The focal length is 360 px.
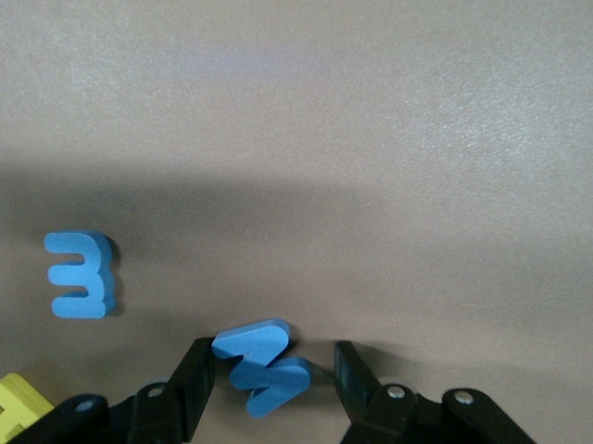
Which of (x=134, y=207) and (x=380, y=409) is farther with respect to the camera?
(x=134, y=207)

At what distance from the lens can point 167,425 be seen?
0.091 metres

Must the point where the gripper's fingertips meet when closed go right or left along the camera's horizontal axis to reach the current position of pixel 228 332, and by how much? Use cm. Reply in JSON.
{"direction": "left", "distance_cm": 1.8}

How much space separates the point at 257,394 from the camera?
0.480 ft

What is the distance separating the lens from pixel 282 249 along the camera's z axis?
0.473ft

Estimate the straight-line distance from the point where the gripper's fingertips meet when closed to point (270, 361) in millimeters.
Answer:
22

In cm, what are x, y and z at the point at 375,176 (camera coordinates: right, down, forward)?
(2.9, -1.8, 13.7)

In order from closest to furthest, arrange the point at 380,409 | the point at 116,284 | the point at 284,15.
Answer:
1. the point at 380,409
2. the point at 284,15
3. the point at 116,284

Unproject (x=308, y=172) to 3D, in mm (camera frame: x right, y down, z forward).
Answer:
(4, -20, 139)

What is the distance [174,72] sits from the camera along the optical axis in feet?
0.452

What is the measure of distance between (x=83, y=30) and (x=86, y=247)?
85 millimetres

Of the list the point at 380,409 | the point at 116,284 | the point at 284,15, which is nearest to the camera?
the point at 380,409

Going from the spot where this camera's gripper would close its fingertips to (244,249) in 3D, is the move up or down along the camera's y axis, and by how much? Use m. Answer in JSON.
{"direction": "up", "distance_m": 0.049}

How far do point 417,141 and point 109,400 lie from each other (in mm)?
174

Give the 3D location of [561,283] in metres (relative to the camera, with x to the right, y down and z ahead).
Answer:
(0.101, 0.023, 0.137)

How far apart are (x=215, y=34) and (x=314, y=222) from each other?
0.265ft

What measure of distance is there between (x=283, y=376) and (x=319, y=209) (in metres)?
0.069

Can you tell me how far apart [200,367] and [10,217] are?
0.105 m

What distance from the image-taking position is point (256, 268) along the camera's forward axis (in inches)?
5.76

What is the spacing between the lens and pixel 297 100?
5.33 inches

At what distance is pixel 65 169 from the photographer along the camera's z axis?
0.484ft

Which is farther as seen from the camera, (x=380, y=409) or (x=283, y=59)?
(x=283, y=59)

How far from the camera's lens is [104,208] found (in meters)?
0.148

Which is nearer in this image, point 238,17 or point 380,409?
point 380,409

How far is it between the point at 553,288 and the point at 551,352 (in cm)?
2.7

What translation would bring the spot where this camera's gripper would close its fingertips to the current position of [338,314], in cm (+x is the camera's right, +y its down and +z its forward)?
(2.7, -2.3, -1.8)

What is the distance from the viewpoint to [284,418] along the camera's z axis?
0.509ft
